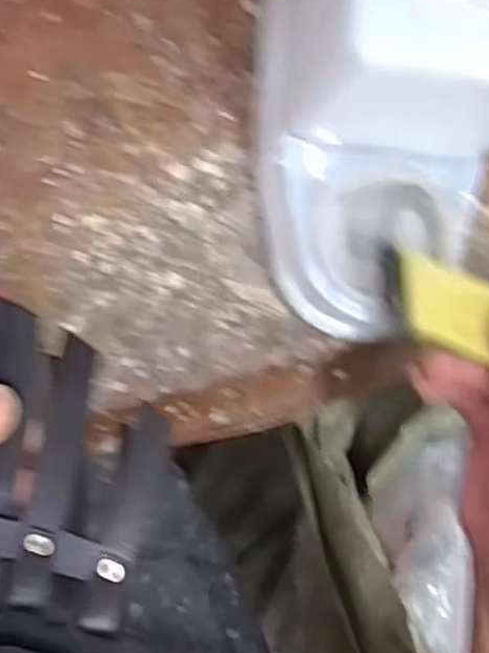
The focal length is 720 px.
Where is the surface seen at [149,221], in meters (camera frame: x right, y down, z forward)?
(-0.048, -0.052, 0.362)

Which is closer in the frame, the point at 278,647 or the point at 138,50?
the point at 138,50

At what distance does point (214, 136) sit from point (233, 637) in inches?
13.50

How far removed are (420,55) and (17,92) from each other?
191mm

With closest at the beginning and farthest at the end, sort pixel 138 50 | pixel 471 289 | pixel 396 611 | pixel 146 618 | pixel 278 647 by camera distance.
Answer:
pixel 471 289 < pixel 138 50 < pixel 146 618 < pixel 396 611 < pixel 278 647

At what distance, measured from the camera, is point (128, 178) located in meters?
0.361

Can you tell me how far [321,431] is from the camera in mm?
602

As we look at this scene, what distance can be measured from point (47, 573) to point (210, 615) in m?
0.279

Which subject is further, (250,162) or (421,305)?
(250,162)

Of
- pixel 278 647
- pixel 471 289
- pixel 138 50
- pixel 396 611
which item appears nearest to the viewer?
pixel 471 289

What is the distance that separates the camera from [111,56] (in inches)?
14.28

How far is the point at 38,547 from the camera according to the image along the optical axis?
0.721 feet

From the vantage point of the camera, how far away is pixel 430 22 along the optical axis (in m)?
0.276

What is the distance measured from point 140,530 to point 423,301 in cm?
24.0

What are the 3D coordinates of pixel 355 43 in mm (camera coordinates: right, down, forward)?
(40, -103, 275)

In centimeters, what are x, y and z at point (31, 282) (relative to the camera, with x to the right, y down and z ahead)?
(-10.4, -2.1, 34.5)

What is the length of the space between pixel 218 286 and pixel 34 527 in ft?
0.581

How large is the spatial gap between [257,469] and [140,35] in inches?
21.79

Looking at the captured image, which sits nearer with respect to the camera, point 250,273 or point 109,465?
point 250,273

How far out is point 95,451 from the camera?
16.74 inches

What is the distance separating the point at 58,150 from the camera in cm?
35.4

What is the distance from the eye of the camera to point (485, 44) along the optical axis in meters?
0.277

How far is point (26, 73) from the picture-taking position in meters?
0.353
